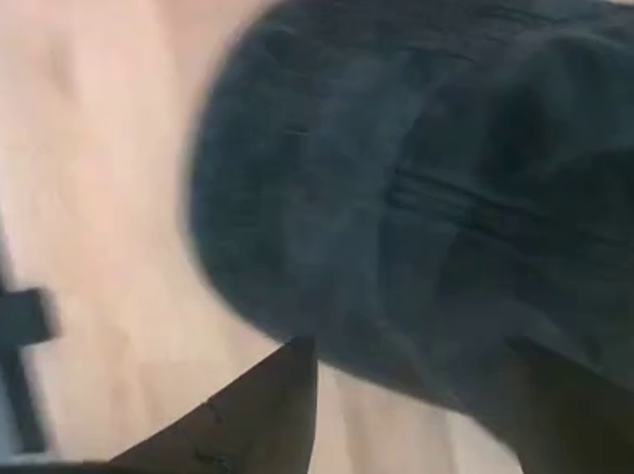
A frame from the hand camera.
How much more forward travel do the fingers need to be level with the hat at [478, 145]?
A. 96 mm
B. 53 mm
A
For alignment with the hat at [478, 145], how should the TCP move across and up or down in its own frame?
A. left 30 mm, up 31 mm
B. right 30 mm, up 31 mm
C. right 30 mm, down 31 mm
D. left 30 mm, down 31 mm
B
